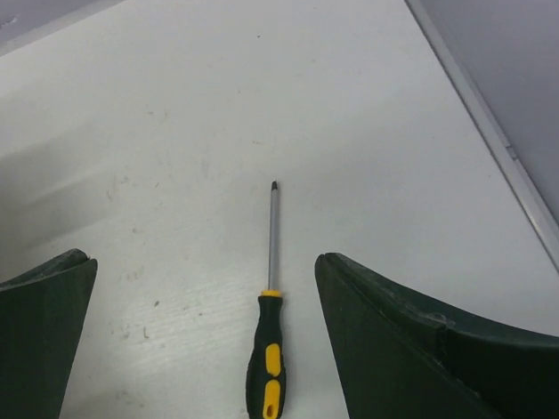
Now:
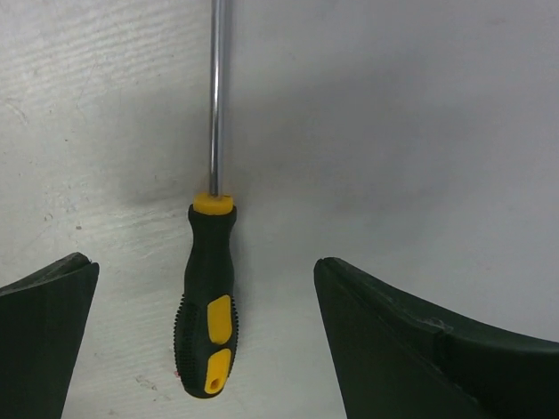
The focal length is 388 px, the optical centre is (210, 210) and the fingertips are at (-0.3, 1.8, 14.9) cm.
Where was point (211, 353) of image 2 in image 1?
[267, 381]
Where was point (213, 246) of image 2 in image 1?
[269, 312]
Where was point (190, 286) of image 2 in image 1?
[257, 341]
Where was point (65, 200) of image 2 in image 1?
[196, 298]
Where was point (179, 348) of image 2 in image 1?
[248, 384]
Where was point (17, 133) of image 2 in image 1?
[181, 263]
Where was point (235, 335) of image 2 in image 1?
[283, 374]
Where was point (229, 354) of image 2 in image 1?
[279, 387]
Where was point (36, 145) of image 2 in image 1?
[189, 269]
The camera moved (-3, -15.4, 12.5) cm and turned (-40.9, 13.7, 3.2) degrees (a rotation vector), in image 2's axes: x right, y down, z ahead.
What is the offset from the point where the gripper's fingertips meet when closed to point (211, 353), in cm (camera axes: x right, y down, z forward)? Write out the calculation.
Match in image 1: (267, 381)
Lens distortion: small
Corrected for the turn = (267, 381) rotated by (40.9, -13.7, -3.2) degrees = (170, 88)
Disparity in y = 88 - 353 = -265 px
Pixels from centre = 88 - 210 = -122 px
Depth = (focal length · move down - pixels from centre · move ahead) / disparity = (388 · (-15.4) - (-122) · 12.5) / (-265) = (-5975.2 - (-1525)) / (-265) = -4450.2 / (-265) = 16.8 cm
Right of the camera = (x - centre x) · depth / focal length = (211 - 210) · 16.8 / 388 = 0.0 cm
Down from the camera = (y - centre y) · depth / focal length = (353 - 210) · 16.8 / 388 = 6.2 cm
Offset = (right, down, depth) - fingertips = (0.0, 6.2, 16.8) - (-0.3, 1.8, 14.9) = (0.3, 4.4, 1.9) cm
Between the fingers? no
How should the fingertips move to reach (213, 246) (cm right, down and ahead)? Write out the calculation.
Match in image 1: (269, 312)
Lens distortion: small
Corrected for the turn = (269, 312) rotated by (40.9, -13.7, -3.2) degrees = (170, 17)
Disparity in y = 17 - 246 = -229 px
Pixels from centre = 17 - 210 = -193 px
Depth = (focal length · move down - pixels from centre · move ahead) / disparity = (388 · (-15.4) - (-193) · 12.5) / (-229) = (-5975.2 - (-2412.5)) / (-229) = -3562.7 / (-229) = 15.6 cm
Right of the camera = (x - centre x) · depth / focal length = (213 - 210) · 15.6 / 388 = 0.1 cm
Down from the camera = (y - centre y) · depth / focal length = (246 - 210) · 15.6 / 388 = 1.4 cm
Offset = (right, down, depth) - fingertips = (0.1, 1.4, 15.6) - (-0.3, 1.8, 14.9) = (0.4, -0.4, 0.7) cm
Between the fingers? maybe
